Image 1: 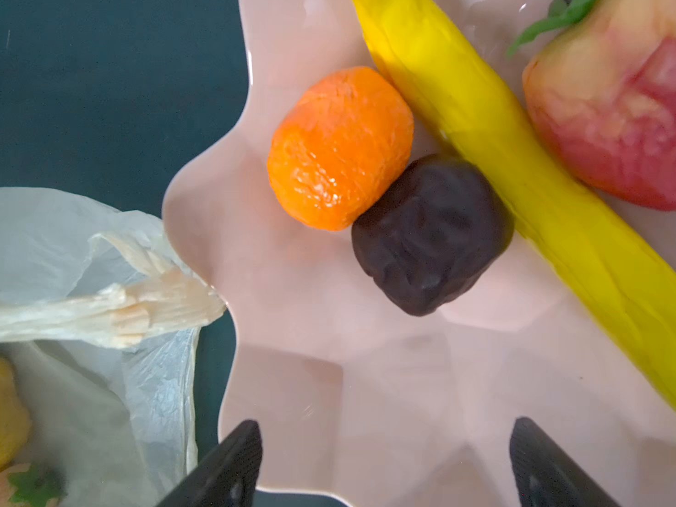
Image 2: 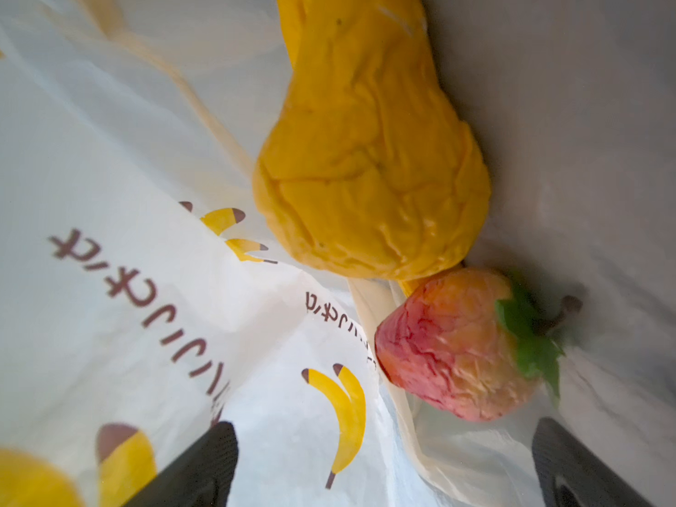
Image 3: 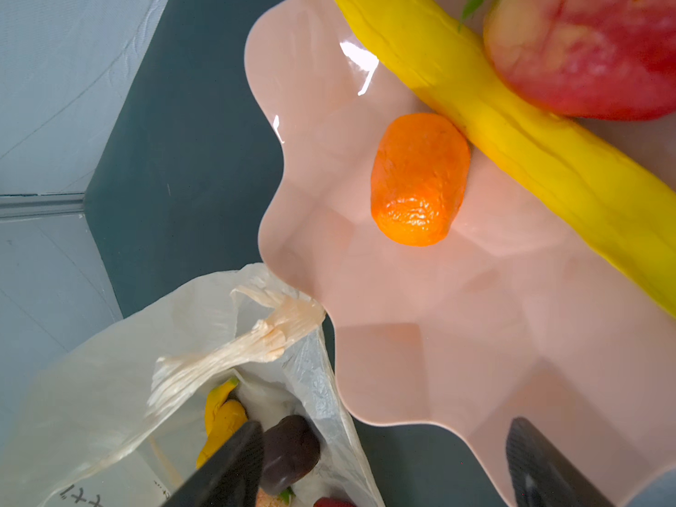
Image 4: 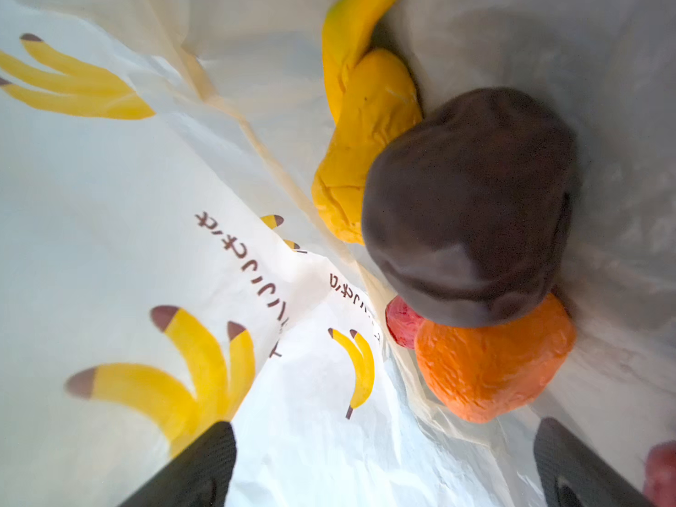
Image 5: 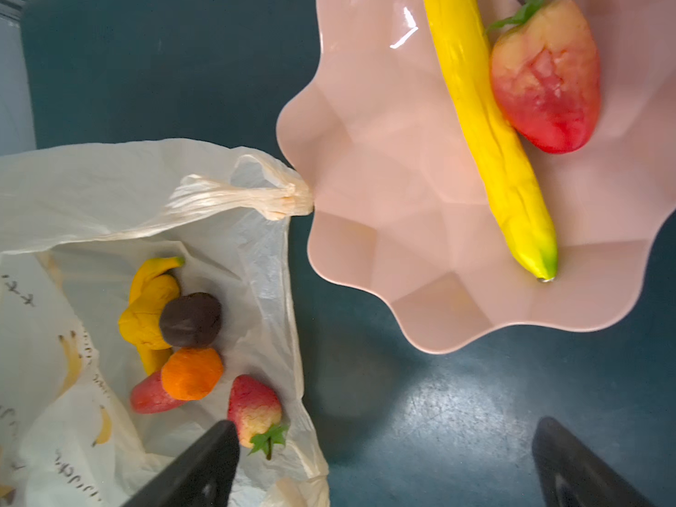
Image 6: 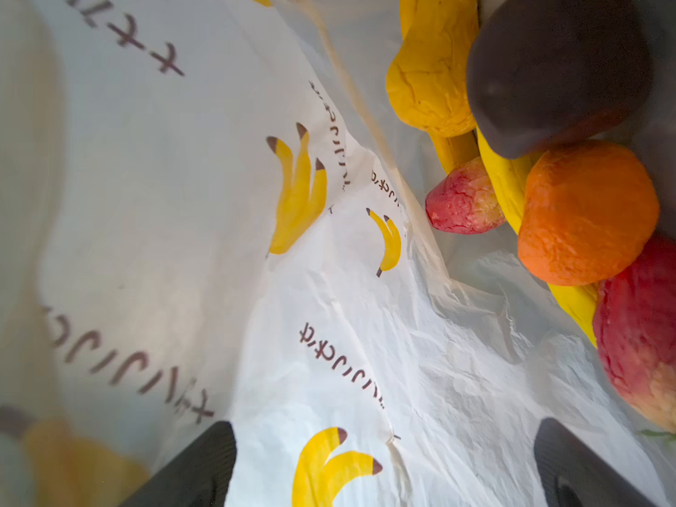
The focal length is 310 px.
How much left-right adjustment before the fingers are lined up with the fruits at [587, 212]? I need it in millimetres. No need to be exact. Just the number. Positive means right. +79
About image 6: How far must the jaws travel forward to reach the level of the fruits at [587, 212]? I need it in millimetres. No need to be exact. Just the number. 50
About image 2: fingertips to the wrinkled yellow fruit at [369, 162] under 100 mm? Yep
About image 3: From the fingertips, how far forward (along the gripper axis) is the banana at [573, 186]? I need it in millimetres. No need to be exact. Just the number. 56
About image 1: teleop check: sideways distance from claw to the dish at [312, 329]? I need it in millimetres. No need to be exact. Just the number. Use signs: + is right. -32
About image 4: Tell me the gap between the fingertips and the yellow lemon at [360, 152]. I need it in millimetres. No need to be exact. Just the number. 99
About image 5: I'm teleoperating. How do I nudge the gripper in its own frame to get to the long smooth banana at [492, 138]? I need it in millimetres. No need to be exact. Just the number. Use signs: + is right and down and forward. +75, -64, +151
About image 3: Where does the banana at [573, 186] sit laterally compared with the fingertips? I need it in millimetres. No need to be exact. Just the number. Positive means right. +75
